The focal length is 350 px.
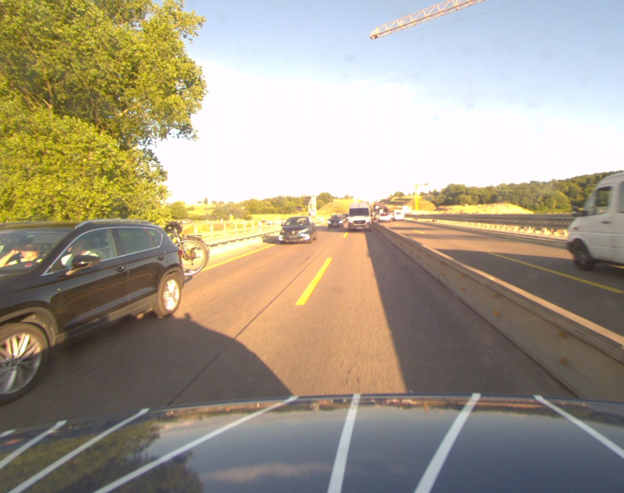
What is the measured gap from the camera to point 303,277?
974cm

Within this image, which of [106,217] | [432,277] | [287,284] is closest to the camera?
[432,277]

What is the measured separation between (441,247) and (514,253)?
3385 millimetres

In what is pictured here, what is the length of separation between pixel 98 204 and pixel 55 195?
2213 millimetres

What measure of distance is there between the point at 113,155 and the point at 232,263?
13.9m

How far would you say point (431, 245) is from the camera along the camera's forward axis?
15.9m

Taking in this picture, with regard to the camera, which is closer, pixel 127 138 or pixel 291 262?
pixel 291 262

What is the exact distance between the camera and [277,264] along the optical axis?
12.6 meters

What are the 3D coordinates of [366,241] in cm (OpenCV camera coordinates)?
(333, -34, 2049)

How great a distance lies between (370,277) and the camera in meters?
9.07

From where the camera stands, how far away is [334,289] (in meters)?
8.12

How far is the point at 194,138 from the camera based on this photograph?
39.6m

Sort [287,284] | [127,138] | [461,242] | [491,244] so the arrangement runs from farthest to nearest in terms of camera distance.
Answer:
1. [127,138]
2. [461,242]
3. [491,244]
4. [287,284]

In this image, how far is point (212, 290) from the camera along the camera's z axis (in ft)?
28.9

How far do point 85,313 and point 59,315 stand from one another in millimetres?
388

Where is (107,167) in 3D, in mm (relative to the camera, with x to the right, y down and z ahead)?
(-12026, -4817, 22736)

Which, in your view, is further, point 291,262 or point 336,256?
point 336,256

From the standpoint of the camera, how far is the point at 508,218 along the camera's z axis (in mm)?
22163

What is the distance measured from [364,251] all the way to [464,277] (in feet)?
31.4

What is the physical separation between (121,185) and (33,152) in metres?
5.27

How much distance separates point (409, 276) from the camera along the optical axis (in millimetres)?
8864

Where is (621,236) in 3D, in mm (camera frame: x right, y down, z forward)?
(6229, -181, 6328)

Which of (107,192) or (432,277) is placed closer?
(432,277)
